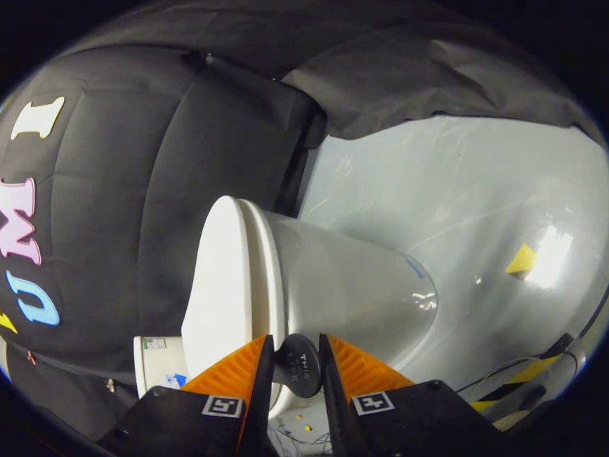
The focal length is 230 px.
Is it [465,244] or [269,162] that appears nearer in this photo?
[465,244]

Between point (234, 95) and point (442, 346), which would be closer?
point (442, 346)

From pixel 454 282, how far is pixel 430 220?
0.403 ft

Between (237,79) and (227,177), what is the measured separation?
451 millimetres

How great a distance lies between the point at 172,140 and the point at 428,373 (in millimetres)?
947

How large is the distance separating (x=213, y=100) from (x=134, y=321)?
1145mm

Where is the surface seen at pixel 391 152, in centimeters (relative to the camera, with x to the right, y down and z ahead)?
(19.0, -19.3, 44.2)

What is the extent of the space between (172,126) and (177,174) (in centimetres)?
19.8

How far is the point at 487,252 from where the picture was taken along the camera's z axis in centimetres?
23.6

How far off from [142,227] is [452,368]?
0.958 m

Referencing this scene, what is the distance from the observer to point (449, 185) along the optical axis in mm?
312

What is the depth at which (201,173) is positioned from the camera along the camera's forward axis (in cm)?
73.5

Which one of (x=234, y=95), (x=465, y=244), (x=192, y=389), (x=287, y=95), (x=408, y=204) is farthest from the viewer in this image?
(x=287, y=95)

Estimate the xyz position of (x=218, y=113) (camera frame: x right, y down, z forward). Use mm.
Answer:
(-299, -476, 663)

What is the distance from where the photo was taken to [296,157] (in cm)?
90.5

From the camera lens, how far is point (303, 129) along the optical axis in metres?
0.888

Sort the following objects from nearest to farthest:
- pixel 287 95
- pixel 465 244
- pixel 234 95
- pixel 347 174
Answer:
pixel 465 244 → pixel 347 174 → pixel 234 95 → pixel 287 95

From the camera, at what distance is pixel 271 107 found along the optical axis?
2.530ft

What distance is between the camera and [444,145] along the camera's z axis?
0.326 metres

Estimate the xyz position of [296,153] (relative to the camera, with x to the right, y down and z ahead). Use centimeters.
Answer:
(-3.0, -36.3, 90.9)

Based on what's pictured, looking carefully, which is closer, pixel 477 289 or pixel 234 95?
pixel 477 289

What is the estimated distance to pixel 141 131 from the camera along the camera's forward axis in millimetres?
525

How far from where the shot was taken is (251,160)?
0.834 m
